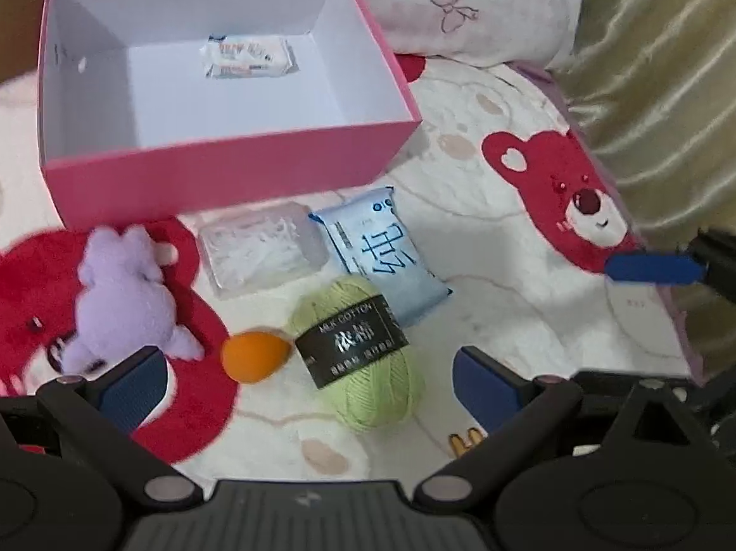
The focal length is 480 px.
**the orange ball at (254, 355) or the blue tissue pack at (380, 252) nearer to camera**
the orange ball

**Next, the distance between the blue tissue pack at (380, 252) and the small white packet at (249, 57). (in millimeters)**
235 millimeters

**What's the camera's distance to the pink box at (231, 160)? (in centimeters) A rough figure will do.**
33 centimeters

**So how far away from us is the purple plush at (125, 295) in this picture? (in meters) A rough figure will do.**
0.33 meters

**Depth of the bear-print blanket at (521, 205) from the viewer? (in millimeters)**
495 millimeters

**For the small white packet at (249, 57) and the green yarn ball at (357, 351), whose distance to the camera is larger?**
the small white packet

